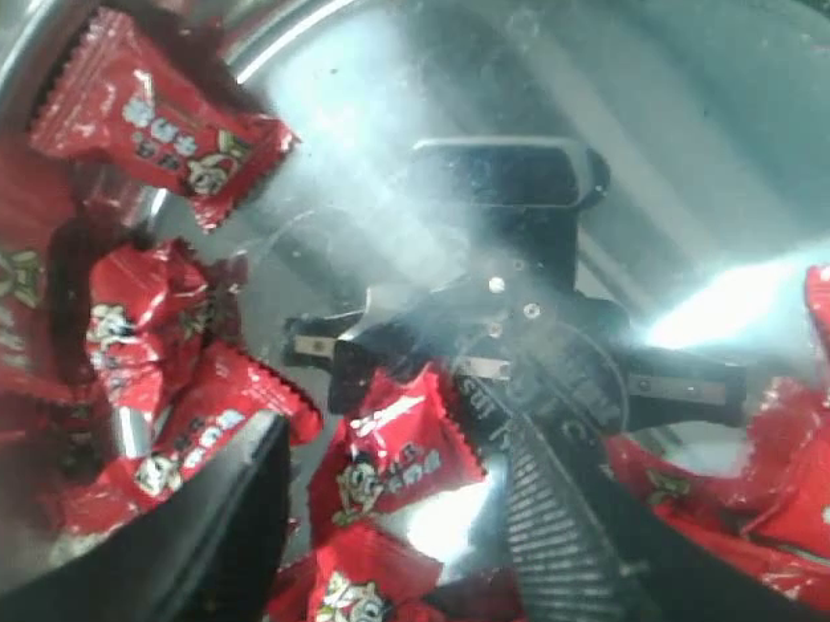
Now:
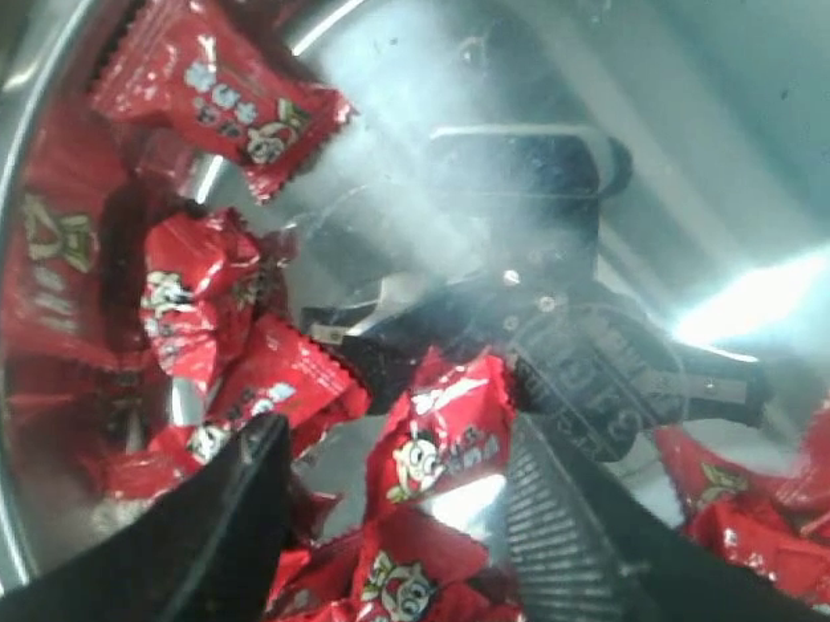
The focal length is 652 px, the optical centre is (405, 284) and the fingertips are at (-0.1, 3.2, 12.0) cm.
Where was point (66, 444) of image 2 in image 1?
[22, 481]
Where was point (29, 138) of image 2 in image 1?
out of view
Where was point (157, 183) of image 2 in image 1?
[103, 215]
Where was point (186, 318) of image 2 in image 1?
[131, 350]
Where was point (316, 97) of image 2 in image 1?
[257, 128]
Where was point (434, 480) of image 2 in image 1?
[374, 501]
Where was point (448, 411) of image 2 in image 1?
[387, 431]
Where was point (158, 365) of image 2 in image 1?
[106, 397]
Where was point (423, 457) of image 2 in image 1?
[363, 478]
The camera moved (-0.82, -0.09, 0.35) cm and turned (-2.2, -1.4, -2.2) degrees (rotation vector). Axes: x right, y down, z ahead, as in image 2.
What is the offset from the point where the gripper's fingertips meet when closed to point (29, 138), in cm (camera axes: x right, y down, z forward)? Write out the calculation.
Same point in image 1: out of view, so can't triangulate
Estimated depth ~ 11.4 cm
Right of the camera = (x - centre x) * depth / focal length = (29 - 405) * 11.4 / 652 = -6.6 cm
Down from the camera = (y - centre y) * depth / focal length = (138 - 284) * 11.4 / 652 = -2.6 cm
Offset = (right, down, depth) - fingertips = (-6.6, -2.6, 11.4) - (-0.1, 3.2, 12.0) = (-6.5, -5.8, -0.6) cm
Would the fingertips close on that exact spot? no
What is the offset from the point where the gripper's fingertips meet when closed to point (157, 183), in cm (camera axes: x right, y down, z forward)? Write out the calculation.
Same point in image 1: (103, 215)
Lens distortion: small
With the camera's turn undone = (103, 215) rotated by (2.2, 1.4, 2.2) degrees = (124, 179)
Parallax in x = 124 - 157 = -33 px
Pixels from centre = 124 - 405 = -281 px
Depth = (focal length * move right - pixels from centre * move ahead) / parallax = (652 * (-0.82) - (-281) * 0.35) / (-33) = (-534.64 - (-98.35)) / (-33) = -436.29 / (-33) = 13.2 cm
Right of the camera = (x - centre x) * depth / focal length = (157 - 405) * 13.2 / 652 = -5.0 cm
Down from the camera = (y - centre y) * depth / focal length = (183 - 284) * 13.2 / 652 = -2.0 cm
Offset = (right, down, depth) - fingertips = (-5.0, -2.0, 13.2) - (-0.1, 3.2, 12.0) = (-4.9, -5.2, 1.2) cm
Would the fingertips close on that exact spot? no
